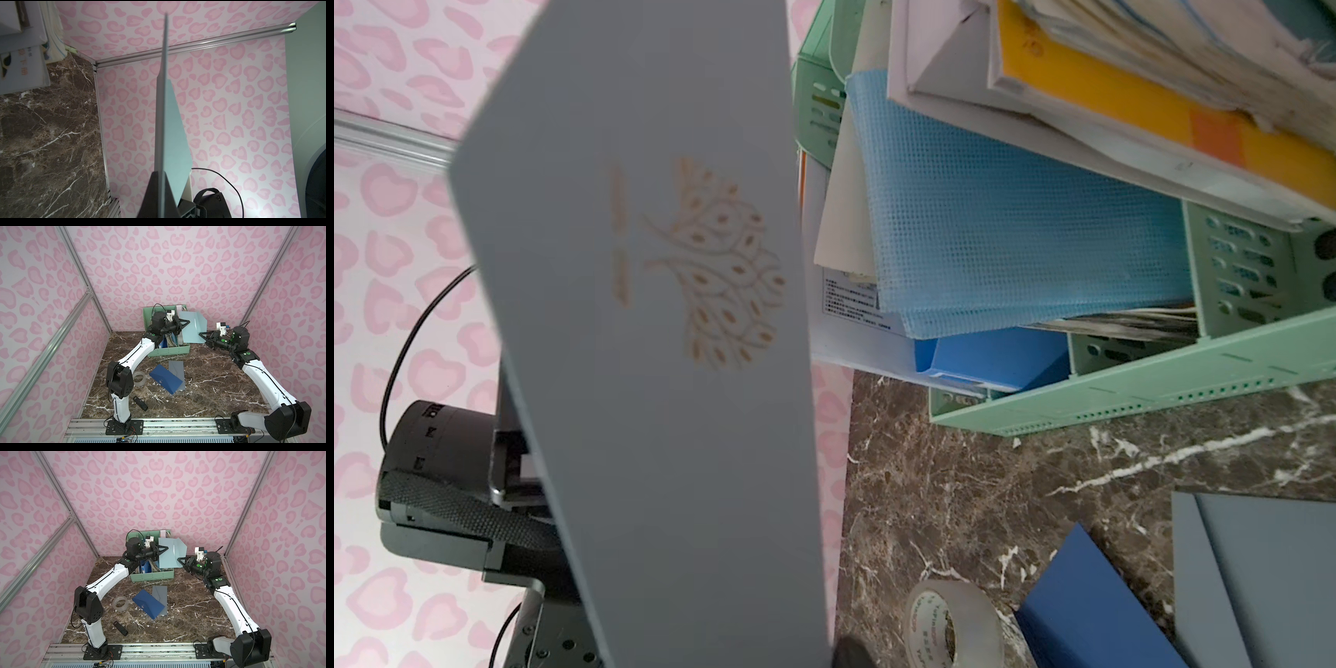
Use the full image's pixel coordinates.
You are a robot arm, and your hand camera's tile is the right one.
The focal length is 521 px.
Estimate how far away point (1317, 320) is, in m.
0.229
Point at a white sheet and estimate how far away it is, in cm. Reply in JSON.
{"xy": [853, 306], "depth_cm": 40.0}
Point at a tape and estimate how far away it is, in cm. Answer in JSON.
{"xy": [958, 642], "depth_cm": 47.8}
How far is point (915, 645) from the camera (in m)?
0.548
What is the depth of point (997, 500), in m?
0.520
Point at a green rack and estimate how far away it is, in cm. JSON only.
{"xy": [1234, 379], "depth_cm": 30.7}
